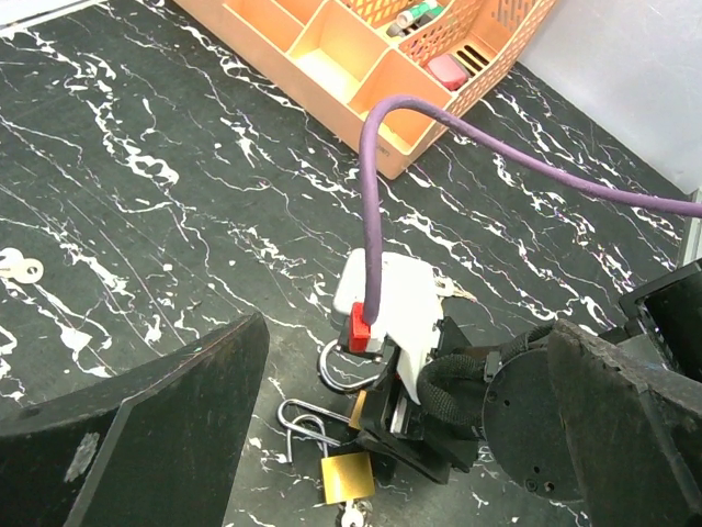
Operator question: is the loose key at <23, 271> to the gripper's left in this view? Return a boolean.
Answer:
True
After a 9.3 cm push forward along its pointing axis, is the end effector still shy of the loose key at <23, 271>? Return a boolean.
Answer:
True
